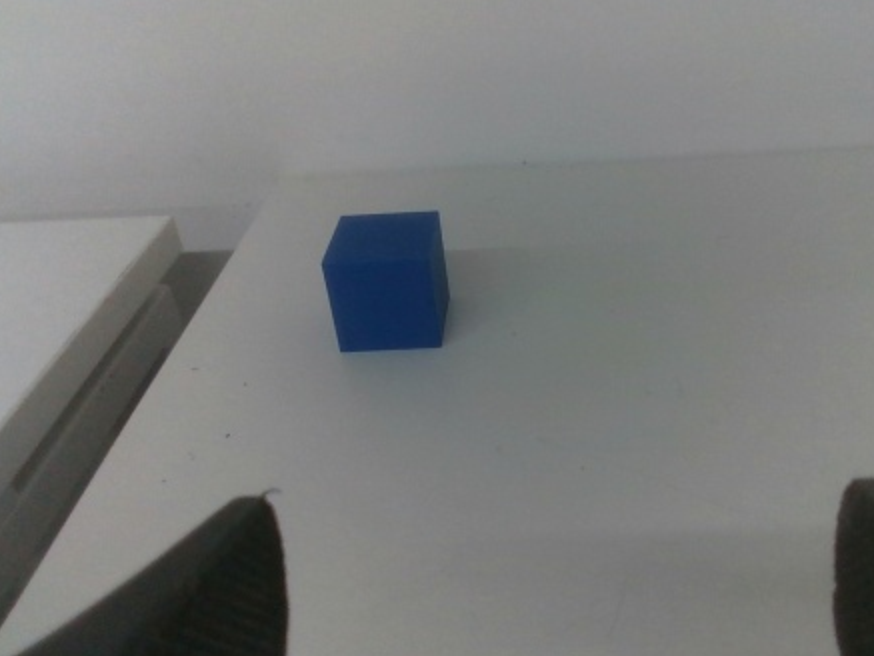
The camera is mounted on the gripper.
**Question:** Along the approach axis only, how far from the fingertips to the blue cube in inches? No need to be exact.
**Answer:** 11 inches

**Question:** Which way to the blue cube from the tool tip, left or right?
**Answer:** left

